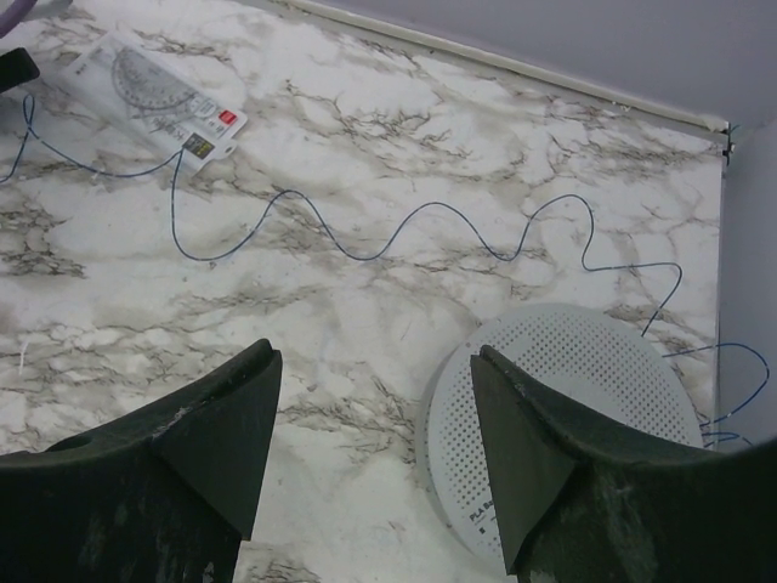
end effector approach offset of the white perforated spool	11 cm
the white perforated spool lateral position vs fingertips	right 14 cm
